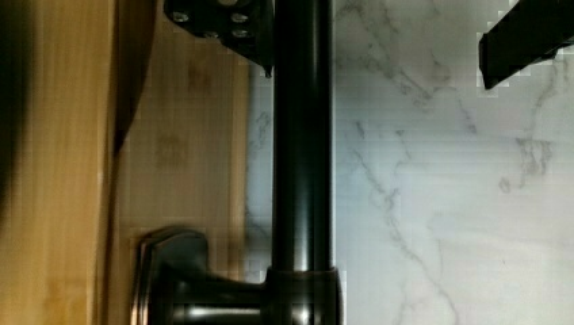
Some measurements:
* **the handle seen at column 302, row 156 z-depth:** 14.3 cm.
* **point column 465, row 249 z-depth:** 21.4 cm.
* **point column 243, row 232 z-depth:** 22.4 cm.
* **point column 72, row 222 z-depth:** 11.0 cm.
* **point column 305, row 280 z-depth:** 13.7 cm.
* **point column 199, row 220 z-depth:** 17.7 cm.
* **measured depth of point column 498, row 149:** 21.6 cm.
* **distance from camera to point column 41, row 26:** 11.7 cm.
